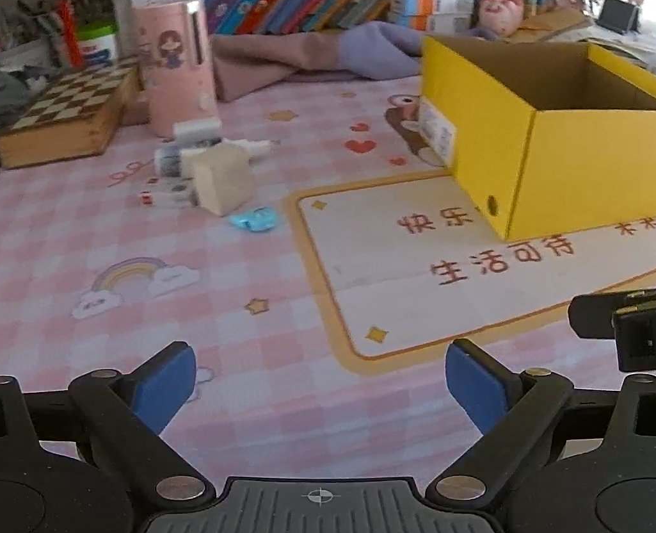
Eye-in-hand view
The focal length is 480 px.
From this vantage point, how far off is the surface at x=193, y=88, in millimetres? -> 509 mm.
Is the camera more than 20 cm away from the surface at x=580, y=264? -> Yes.
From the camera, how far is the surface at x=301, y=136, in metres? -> 0.533 m.
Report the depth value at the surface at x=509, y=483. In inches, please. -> 2.5 in.
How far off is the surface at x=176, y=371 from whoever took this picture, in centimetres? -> 12.3 cm.
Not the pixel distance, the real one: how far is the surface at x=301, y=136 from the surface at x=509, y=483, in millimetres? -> 507 mm.
